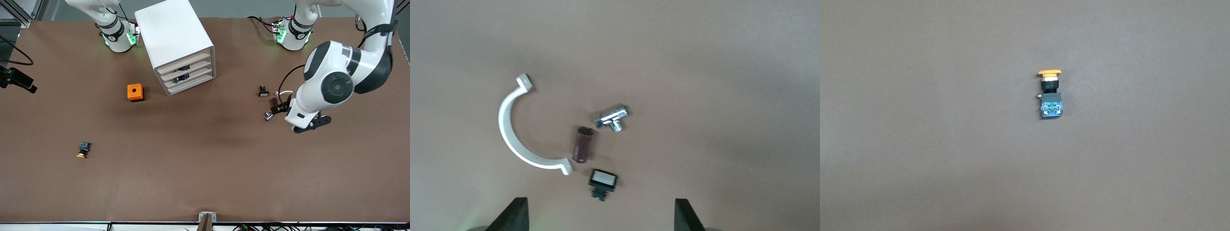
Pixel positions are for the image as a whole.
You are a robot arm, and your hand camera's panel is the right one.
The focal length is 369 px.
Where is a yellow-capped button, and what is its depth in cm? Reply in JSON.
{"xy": [1049, 95], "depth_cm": 60.0}
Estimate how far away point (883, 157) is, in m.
0.632
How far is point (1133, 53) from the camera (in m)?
0.622
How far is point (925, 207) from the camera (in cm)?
64.1
